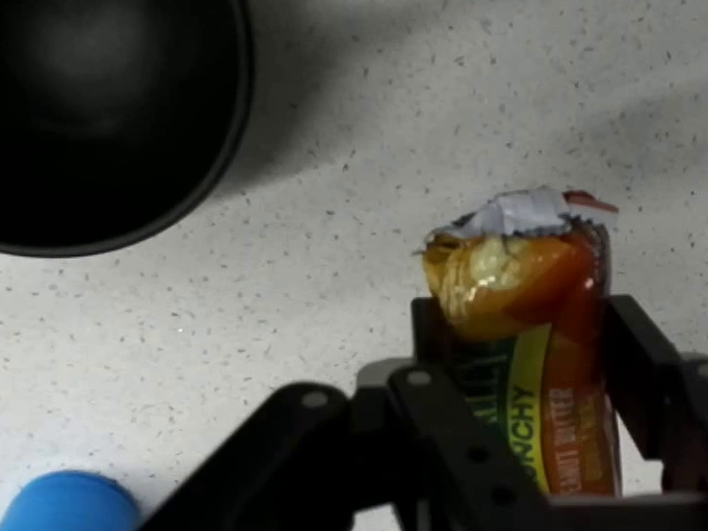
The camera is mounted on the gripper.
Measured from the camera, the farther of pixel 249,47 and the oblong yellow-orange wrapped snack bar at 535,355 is pixel 249,47.
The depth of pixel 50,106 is 0.24 m.
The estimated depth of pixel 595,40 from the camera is 0.25 m.
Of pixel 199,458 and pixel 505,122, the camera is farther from pixel 199,458.
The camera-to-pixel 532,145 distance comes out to 0.27 m.
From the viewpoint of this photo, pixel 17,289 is 0.29 m away.
